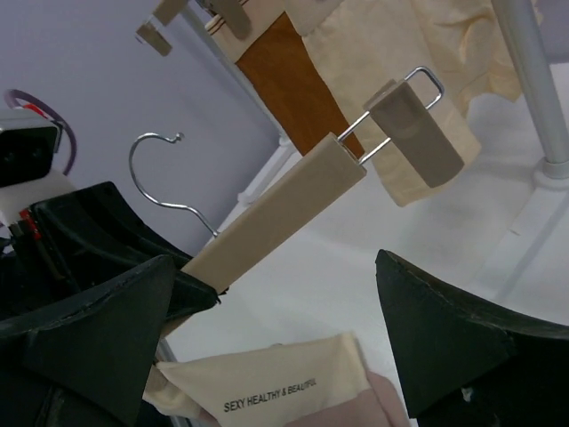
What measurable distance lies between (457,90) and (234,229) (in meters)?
0.261

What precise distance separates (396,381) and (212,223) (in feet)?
1.893

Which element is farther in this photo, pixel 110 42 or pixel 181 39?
pixel 181 39

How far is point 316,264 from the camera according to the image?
1.803ft

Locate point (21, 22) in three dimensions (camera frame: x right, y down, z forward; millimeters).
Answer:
(-434, -317, 572)

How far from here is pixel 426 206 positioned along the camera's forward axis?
48.2cm

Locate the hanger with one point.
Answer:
[276, 208]

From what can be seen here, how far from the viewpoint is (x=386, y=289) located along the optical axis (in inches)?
5.25

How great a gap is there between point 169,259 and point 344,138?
103 mm

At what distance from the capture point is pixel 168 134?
0.739 m

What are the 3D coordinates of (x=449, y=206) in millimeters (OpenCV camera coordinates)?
(214, -12, 459)

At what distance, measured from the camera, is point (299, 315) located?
1.667ft

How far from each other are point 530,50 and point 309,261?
1.255 ft

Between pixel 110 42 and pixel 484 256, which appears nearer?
pixel 484 256

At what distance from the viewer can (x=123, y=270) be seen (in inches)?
8.50

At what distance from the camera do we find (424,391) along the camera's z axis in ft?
0.321

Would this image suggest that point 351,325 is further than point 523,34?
Yes

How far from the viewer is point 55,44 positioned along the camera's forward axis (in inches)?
23.69
